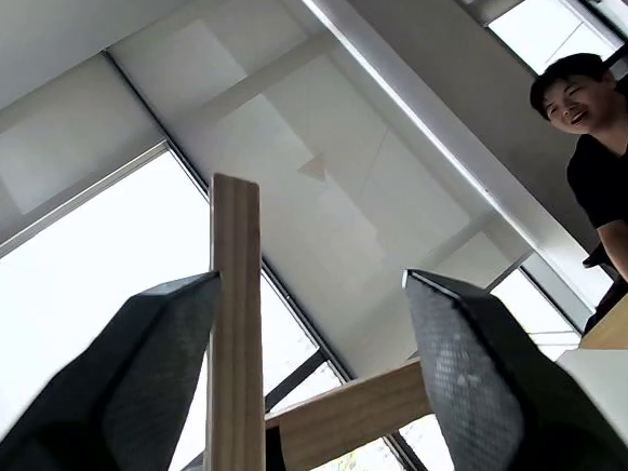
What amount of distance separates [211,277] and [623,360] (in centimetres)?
61.9

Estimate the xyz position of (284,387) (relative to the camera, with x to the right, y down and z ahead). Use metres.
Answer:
(-0.138, 0.719, 1.507)

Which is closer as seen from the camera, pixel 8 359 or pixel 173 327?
pixel 173 327

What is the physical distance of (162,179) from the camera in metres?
1.657

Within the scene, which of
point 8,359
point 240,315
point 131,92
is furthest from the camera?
point 131,92

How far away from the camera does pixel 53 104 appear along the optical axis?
1.637m

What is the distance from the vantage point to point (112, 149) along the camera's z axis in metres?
1.622

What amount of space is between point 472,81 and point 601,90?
2.459 ft

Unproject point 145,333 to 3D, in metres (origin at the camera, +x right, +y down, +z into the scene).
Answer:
(-0.033, 0.019, 0.064)

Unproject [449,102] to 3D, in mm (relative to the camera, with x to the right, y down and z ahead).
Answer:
(619, -609, 1555)

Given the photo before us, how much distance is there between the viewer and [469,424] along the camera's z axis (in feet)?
0.210

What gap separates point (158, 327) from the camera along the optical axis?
2.63 inches

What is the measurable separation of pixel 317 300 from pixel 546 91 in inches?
45.77

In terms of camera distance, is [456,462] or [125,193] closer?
[456,462]

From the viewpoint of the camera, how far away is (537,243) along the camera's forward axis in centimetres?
157.3

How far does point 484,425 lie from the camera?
0.195 feet

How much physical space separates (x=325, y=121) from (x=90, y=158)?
118.3 centimetres

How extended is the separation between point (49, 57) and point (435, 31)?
1.725m

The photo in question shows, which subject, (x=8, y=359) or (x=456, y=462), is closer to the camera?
(x=456, y=462)

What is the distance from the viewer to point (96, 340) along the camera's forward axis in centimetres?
6.2

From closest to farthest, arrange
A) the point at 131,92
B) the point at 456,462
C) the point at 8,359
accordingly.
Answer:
1. the point at 456,462
2. the point at 8,359
3. the point at 131,92

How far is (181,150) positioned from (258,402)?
5.849ft

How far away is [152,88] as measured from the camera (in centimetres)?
175.1
